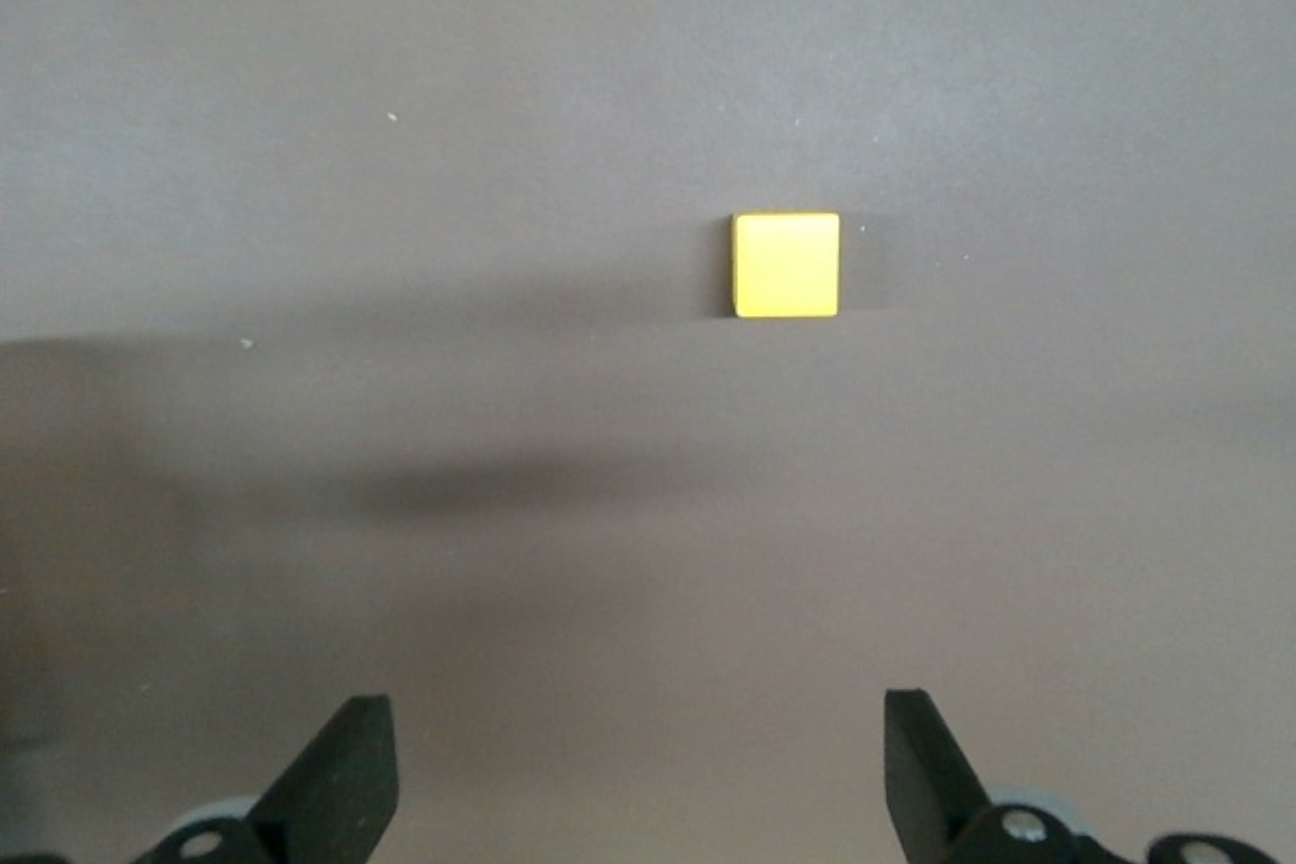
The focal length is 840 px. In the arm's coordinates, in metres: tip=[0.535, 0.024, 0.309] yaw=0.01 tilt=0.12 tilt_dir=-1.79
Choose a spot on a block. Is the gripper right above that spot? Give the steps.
Block: pixel (783, 251)
Going straight down, the gripper lands at: (685, 381)
Gap right in the picture ≈ 0.051 m
Gap up in the picture ≈ 0.073 m
Picture right, in the arm's axes = (cos(yaw), sin(yaw)) = (cos(0.01), sin(0.01)) = (1.000, 0.010)
Picture up, in the arm's axes = (-sin(yaw), cos(yaw)) = (-0.010, 1.000)
Move = gap right × picture right + gap up × picture up = 0.051 × (1.000, 0.010) + 0.073 × (-0.010, 1.000) = (0.050, 0.074) m
New position = tip + move = (0.535, 0.024) + (0.050, 0.074) = (0.585, 0.098) m
Length of the move = √(0.050² + 0.074²) = 0.089 m
Lined up (within 0.02 m)? 0.089 ≥ 0.02, so no
